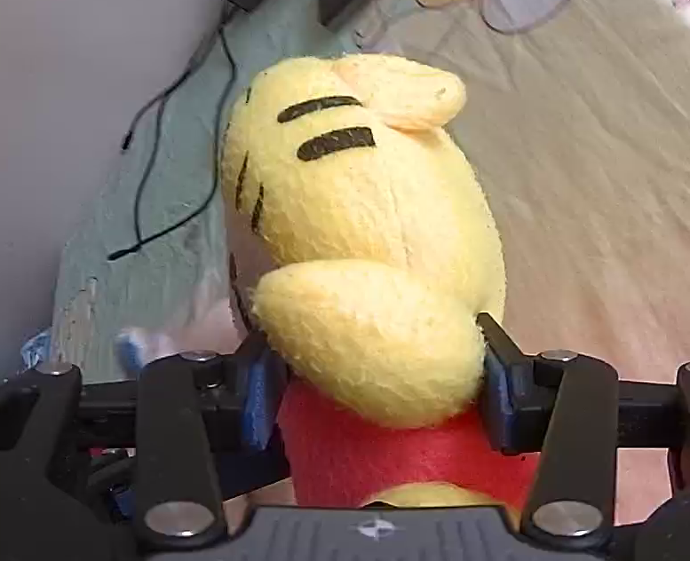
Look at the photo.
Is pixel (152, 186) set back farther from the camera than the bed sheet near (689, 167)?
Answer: Yes
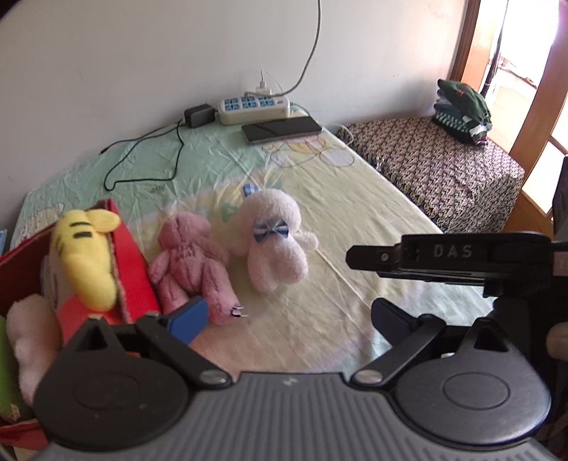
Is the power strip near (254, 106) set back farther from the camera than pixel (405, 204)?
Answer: Yes
